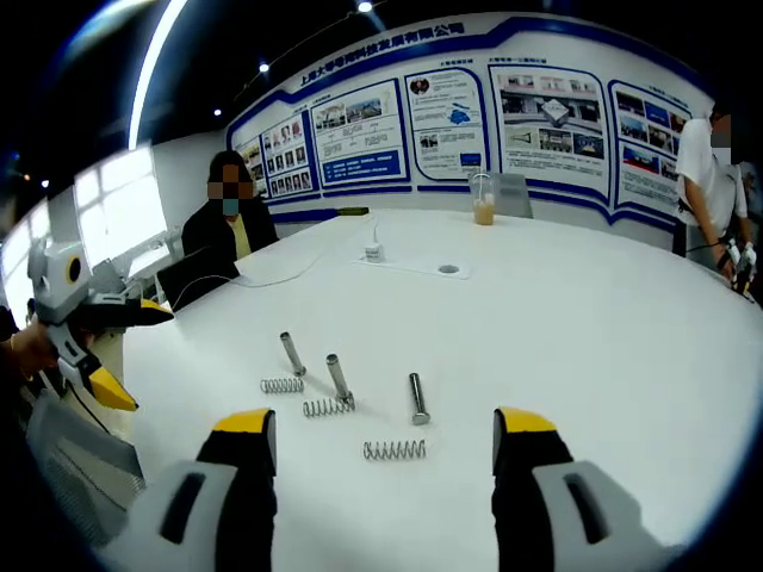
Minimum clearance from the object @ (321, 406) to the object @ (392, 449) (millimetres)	48
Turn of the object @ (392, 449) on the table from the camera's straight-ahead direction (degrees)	83
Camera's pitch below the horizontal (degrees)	27
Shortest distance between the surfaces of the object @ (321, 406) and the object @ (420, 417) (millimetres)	58
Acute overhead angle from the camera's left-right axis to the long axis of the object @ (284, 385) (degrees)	2
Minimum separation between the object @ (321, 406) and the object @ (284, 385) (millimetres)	21
